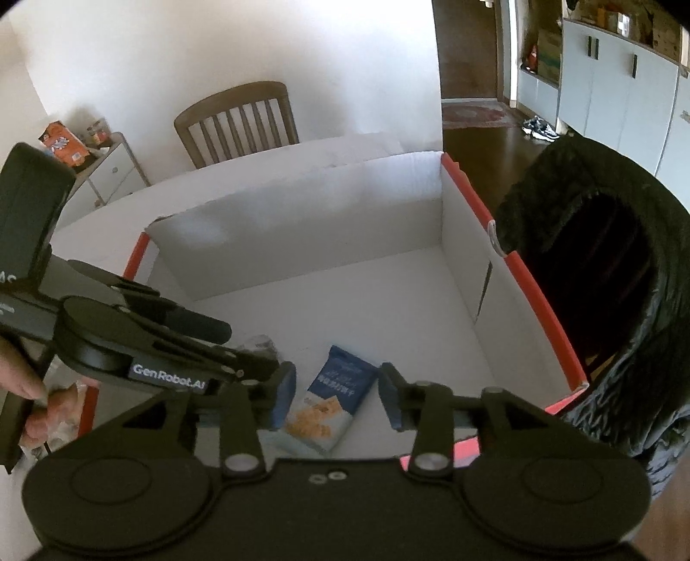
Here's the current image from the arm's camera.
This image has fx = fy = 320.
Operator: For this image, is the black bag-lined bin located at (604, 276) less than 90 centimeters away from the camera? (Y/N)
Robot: Y
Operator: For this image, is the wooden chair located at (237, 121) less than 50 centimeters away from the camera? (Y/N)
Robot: N
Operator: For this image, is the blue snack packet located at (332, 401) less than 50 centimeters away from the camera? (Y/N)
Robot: Y
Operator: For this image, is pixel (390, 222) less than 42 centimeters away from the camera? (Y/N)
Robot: Y
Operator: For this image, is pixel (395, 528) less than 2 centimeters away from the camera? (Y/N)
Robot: N
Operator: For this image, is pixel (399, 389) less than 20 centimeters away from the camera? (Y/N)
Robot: Y
